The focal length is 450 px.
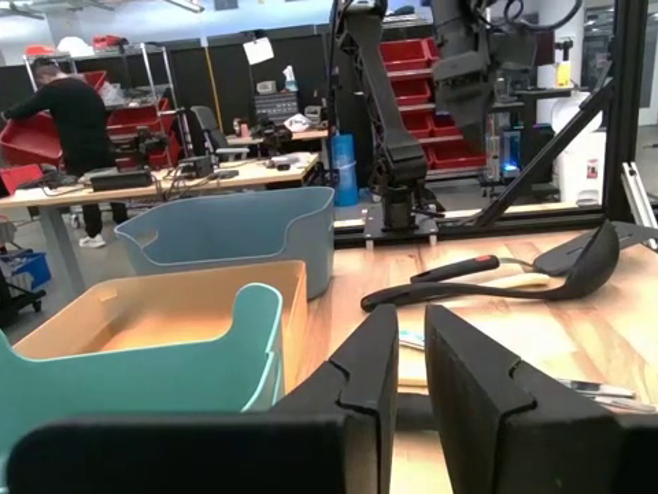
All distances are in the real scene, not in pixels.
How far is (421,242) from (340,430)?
73.6 cm

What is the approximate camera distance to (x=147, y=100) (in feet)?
16.412

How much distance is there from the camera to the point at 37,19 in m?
5.306

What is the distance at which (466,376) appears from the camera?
69mm

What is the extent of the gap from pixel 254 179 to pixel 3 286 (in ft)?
6.145

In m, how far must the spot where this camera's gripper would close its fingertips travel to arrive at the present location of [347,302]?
0.466

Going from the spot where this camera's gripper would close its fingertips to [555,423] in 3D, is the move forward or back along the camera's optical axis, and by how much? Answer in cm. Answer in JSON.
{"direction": "back", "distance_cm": 6.4}

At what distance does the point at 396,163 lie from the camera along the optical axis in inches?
27.83

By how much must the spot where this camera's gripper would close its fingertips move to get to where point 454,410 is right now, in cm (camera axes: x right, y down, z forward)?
(0.2, 0.9, -3.0)

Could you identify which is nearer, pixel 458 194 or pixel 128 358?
pixel 128 358

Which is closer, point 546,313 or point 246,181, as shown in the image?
point 546,313

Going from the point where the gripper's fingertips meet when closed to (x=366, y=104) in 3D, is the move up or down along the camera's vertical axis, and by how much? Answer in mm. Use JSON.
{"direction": "up", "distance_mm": 259}

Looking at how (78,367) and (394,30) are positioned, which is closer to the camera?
(78,367)

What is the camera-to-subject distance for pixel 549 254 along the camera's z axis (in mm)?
602

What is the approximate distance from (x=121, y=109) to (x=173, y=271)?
509.3 centimetres

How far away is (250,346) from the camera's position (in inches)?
13.09

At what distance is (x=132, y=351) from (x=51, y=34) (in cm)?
629.0

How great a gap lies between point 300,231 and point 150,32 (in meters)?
5.612

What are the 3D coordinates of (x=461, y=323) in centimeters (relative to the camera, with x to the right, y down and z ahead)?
(2.7, 1.6, 8.9)

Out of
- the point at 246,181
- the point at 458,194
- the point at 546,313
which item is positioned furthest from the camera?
the point at 458,194

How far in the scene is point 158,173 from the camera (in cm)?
249.8

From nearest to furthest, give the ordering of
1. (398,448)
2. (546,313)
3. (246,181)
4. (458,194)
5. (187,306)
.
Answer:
1. (398,448)
2. (546,313)
3. (187,306)
4. (246,181)
5. (458,194)

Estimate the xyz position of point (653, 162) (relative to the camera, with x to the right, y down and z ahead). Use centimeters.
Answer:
(365.7, -95.6, 465.8)

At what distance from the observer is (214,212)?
72.1 cm

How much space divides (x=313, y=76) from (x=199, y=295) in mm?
4925

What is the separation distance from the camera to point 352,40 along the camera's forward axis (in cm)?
73.4

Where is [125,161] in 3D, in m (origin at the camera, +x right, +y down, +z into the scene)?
(-1.253, -0.531, 2.873)
